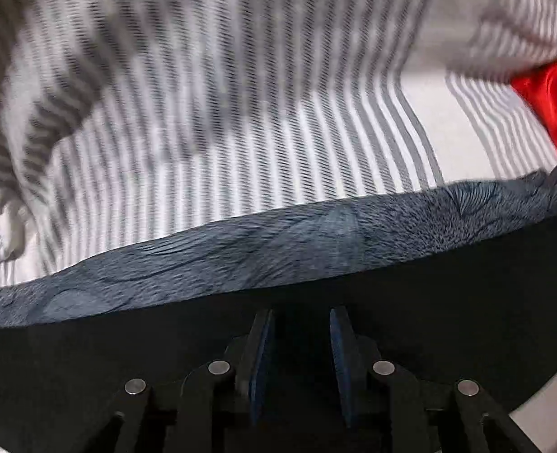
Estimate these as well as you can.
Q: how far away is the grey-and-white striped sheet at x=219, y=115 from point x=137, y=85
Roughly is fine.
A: about 6 cm
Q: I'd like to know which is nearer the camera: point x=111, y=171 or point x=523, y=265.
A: point x=523, y=265
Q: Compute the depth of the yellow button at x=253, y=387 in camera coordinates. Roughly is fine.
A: No yellow button in view, so I can't say.
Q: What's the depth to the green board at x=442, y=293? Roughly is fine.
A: I can't answer that: there isn't a green board in the photo.
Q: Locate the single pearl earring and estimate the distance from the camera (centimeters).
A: The camera can't see the single pearl earring from here.
